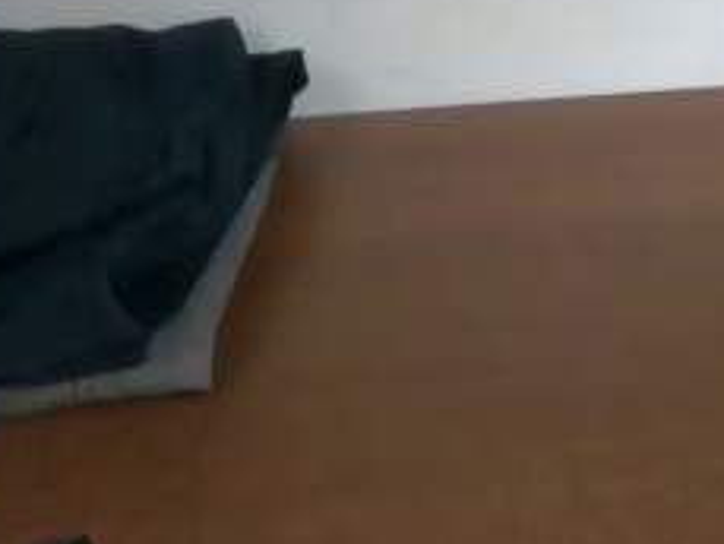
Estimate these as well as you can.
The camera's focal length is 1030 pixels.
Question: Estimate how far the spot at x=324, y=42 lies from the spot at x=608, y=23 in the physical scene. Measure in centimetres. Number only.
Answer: 16.4

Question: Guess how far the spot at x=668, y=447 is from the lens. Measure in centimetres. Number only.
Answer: 34.7

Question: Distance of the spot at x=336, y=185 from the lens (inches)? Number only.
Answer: 21.7

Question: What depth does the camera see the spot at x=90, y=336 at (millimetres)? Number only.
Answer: 410

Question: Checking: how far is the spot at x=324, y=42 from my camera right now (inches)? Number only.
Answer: 23.8

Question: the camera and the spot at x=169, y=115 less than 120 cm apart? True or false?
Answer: true

